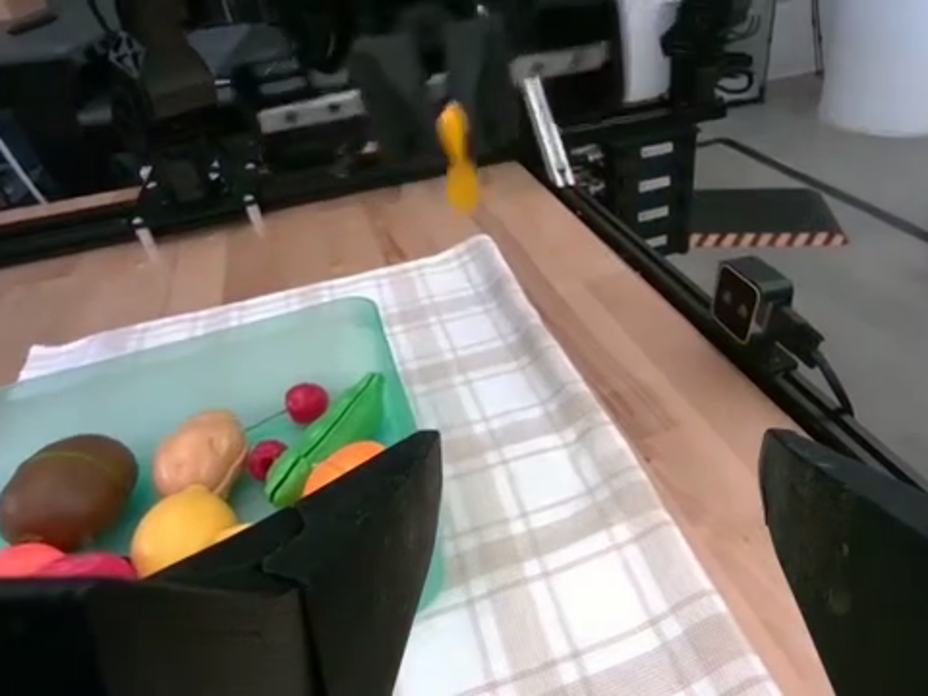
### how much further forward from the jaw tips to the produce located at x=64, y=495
Roughly 15.9 centimetres.

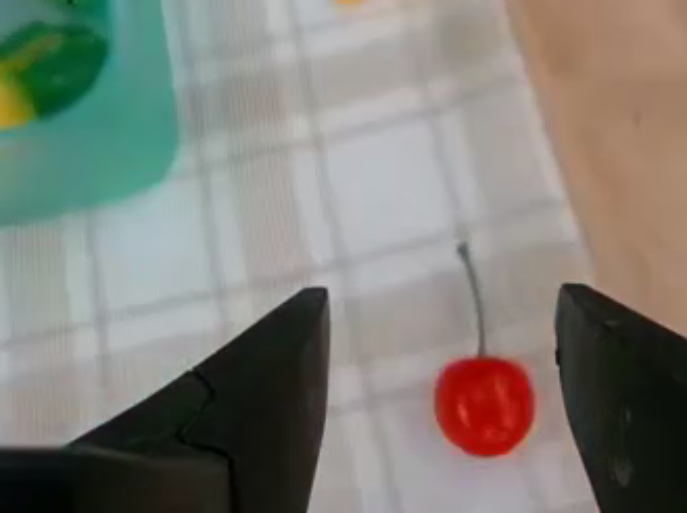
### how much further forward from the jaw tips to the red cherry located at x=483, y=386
Roughly 4.7 centimetres.

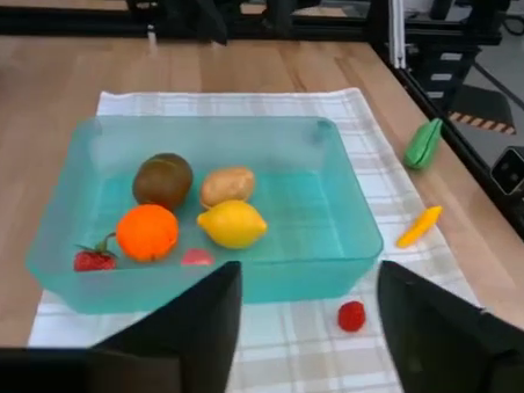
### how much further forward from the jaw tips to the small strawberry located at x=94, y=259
Roughly 16.8 centimetres.

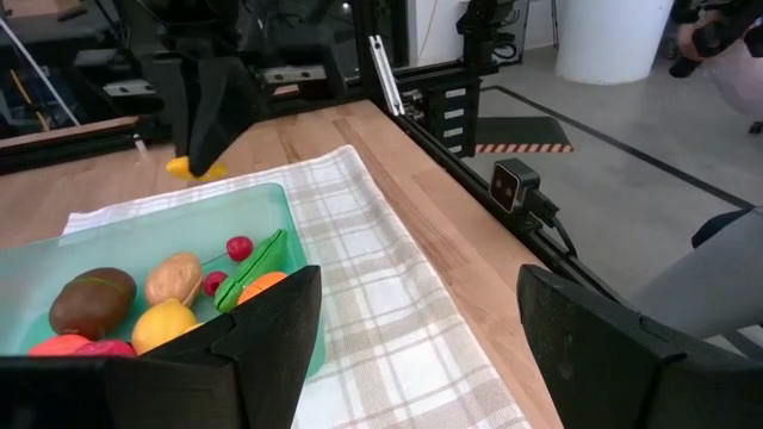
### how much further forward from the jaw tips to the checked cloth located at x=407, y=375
Roughly 12.2 centimetres.

